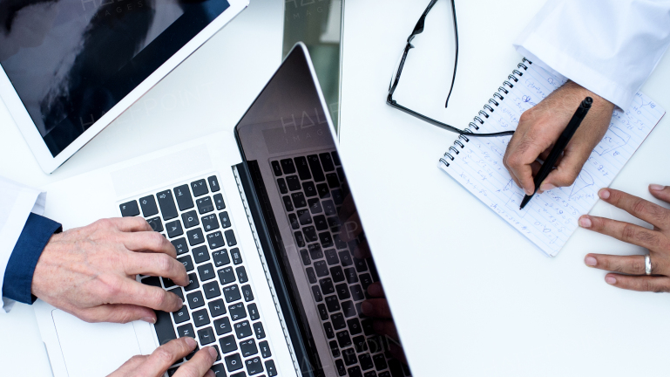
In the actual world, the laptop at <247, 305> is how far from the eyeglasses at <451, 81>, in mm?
Estimated: 263 millimeters.
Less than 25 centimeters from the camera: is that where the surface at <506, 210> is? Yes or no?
No
